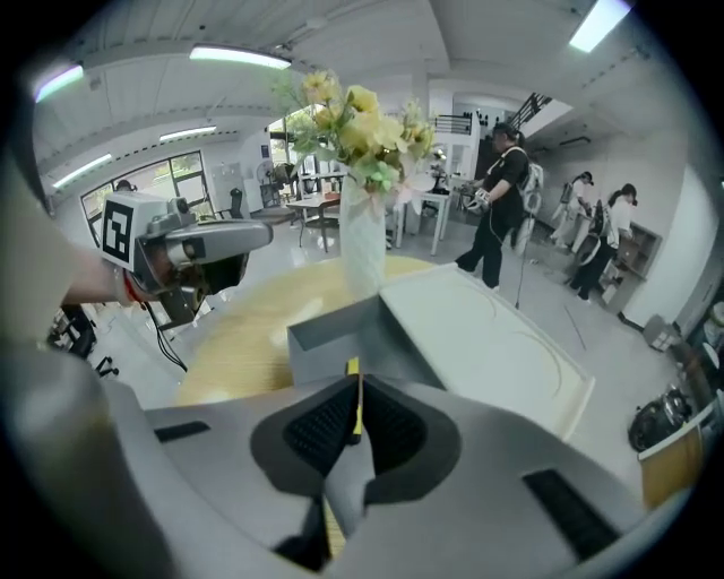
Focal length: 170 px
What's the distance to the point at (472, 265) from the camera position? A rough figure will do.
approx. 6 feet

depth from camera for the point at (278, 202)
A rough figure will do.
approx. 18 feet

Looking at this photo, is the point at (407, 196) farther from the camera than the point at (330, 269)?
no

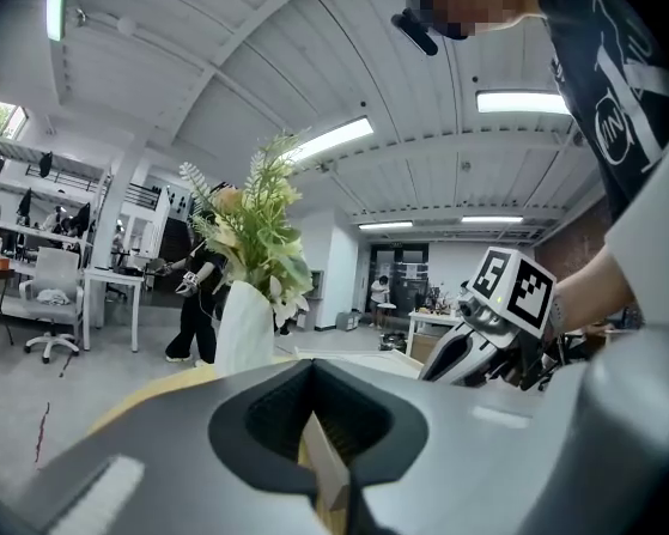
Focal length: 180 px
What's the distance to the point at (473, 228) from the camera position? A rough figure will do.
approx. 14 feet

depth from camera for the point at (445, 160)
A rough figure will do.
approx. 8 feet

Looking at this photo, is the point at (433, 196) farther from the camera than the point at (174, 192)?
no

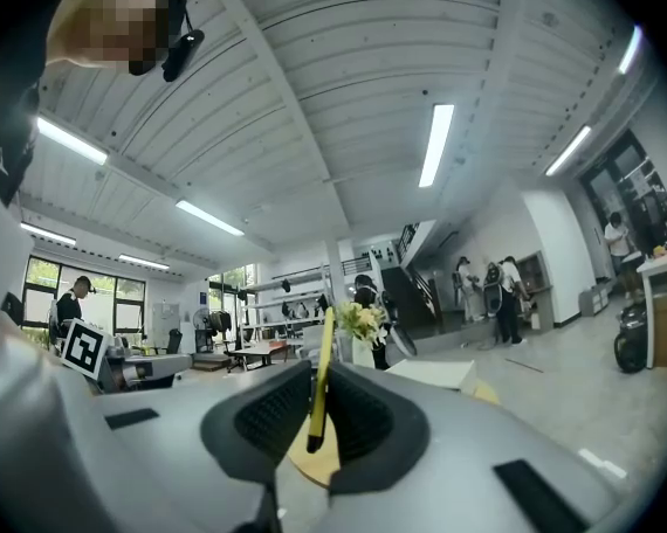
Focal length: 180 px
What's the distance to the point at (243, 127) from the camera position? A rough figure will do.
approx. 5 feet

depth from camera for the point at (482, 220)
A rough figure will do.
approx. 12 feet

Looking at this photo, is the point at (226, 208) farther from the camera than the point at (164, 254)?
no

